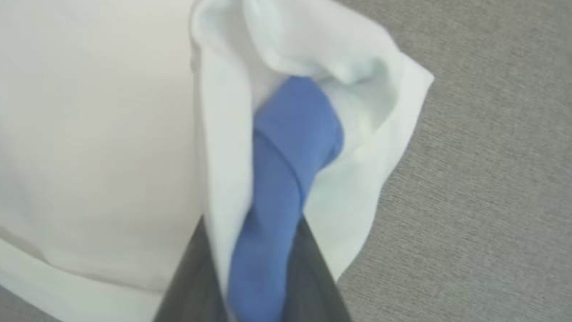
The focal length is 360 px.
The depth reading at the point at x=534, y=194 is 21.2 centimetres.
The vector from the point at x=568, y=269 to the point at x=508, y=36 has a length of 13.6 centimetres.
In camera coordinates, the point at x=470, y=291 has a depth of 20.8 centimetres.
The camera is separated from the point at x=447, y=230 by 20.4 centimetres.
